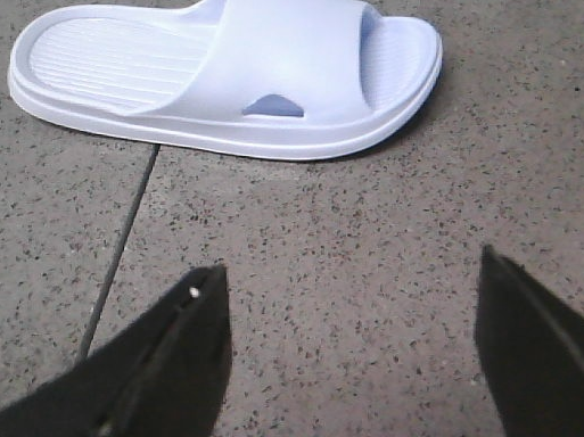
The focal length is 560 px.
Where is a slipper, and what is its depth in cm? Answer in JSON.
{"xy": [271, 69], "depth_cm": 28.1}
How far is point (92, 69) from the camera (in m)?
0.310
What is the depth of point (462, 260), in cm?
26.1
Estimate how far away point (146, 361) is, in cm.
7.9
